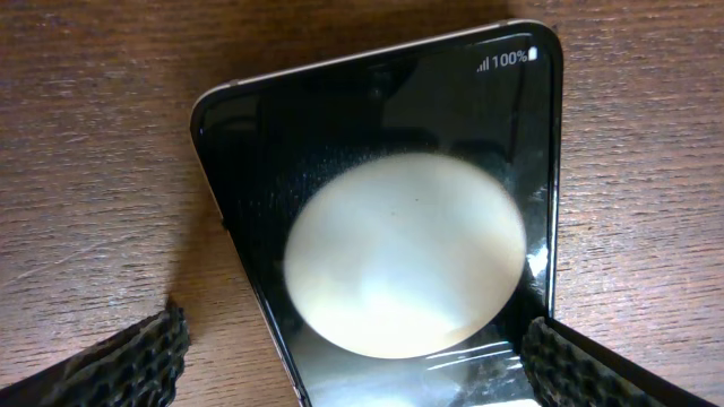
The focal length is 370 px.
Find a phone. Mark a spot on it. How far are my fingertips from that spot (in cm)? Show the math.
Where the fingertips would meet: at (359, 334), depth ≈ 9.5 cm
Phone: at (454, 94), depth ≈ 7.0 cm
Ahead = object depth − fingertip depth = 7.0 − 9.5 = -2.5 cm
Right of the fingertips ≈ 1.8 cm
Down from the fingertips ≈ -5.5 cm
Straight-line distance = √(ahead² + right² + down²) = √((-2.5)² + 1.8² + (-5.5)²) = 6.3 cm
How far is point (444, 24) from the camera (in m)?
0.072
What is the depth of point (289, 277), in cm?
8.5
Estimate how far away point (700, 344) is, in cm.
11.4
